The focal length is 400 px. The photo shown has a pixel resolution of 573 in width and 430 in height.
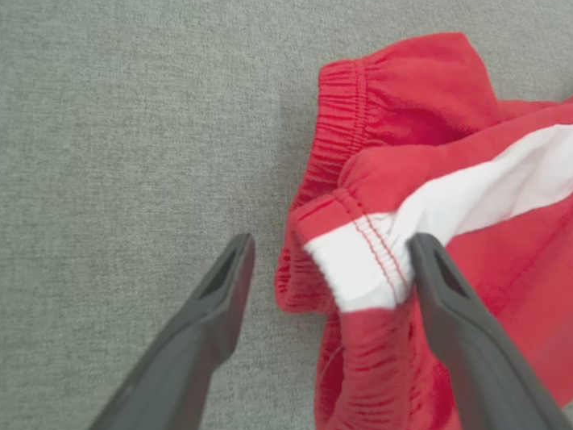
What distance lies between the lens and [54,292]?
0.134 m

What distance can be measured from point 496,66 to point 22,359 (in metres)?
0.255

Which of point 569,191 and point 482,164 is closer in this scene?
point 482,164

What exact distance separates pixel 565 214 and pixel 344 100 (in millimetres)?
108

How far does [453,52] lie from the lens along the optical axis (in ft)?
0.458

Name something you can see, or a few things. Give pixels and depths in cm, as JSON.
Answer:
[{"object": "garment", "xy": [539, 246], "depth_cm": 15.0}]

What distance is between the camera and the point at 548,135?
0.470ft

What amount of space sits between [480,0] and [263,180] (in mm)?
194

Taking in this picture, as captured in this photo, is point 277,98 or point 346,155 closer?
point 346,155

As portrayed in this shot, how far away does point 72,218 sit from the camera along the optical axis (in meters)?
0.141

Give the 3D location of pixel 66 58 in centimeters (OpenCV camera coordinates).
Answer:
(-8.3, -6.0, 15.5)

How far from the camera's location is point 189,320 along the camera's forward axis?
77mm

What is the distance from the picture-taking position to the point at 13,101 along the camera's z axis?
0.480 feet

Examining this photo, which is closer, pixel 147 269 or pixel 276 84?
pixel 147 269

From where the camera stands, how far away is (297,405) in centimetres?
14.4

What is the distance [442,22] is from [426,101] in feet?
0.367

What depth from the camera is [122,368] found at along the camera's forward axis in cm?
13.4

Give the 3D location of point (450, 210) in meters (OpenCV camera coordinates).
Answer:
(0.044, -0.001, 0.103)
